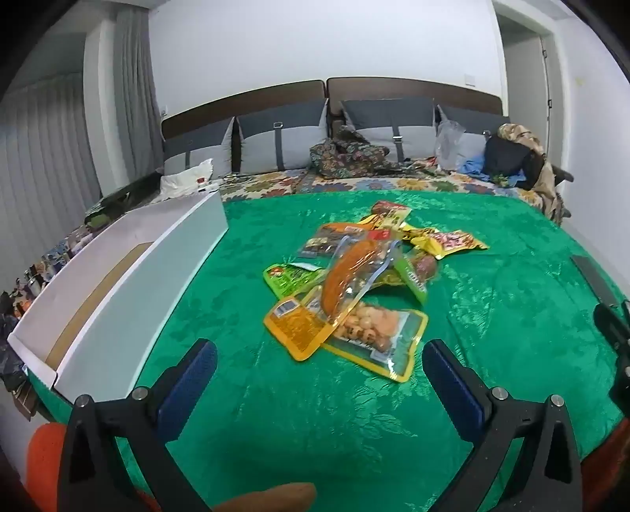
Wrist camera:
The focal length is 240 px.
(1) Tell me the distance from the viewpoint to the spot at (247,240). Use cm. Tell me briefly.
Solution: The z-distance from the camera to the spot at (247,240) is 48 centimetres.
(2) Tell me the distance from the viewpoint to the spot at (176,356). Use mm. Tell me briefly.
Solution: The spot at (176,356) appears at a camera distance of 251 millimetres.
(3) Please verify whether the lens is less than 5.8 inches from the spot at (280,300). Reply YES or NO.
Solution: NO.
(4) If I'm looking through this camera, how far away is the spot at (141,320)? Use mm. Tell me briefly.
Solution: From the lens, the spot at (141,320) is about 247 millimetres away.
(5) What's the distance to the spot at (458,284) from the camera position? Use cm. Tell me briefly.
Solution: Looking through the camera, the spot at (458,284) is about 30 centimetres away.
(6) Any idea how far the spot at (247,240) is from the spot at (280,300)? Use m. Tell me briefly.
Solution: The spot at (247,240) and the spot at (280,300) sit about 0.23 metres from each other.
